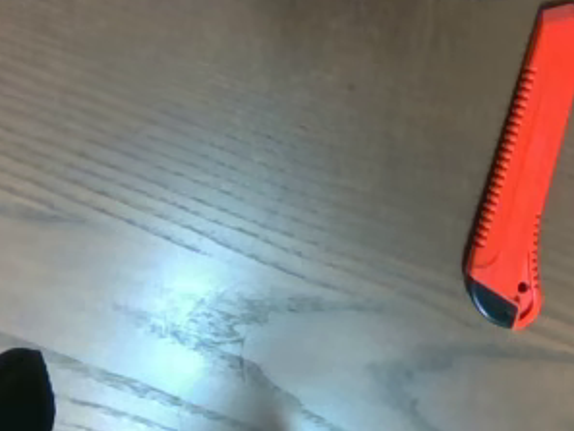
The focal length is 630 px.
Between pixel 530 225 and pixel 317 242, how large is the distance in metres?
0.097

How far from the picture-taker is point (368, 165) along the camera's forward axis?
28.5 cm

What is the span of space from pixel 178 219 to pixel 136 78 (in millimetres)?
66

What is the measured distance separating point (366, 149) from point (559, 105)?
0.088 metres

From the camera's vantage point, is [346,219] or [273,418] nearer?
[346,219]

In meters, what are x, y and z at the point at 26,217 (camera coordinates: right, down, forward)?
(-0.117, 0.000, 0.293)

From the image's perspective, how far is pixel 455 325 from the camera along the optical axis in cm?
30.2

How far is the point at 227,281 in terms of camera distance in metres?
0.298

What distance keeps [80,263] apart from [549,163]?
0.218m

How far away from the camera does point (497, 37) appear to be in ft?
0.887

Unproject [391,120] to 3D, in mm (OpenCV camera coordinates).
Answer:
(48, -43, 280)

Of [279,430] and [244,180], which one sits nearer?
[244,180]

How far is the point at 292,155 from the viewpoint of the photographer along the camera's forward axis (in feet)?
0.933

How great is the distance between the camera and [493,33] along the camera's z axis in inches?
10.62

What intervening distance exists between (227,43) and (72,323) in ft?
0.486

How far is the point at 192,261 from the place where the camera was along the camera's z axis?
29.6cm

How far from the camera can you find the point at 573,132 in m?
0.279

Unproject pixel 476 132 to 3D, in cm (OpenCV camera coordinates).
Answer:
(8.7, -3.8, 28.0)

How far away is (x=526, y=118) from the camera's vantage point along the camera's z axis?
10.55 inches

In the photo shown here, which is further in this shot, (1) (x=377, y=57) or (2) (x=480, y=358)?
(2) (x=480, y=358)

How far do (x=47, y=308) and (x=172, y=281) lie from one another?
59 millimetres
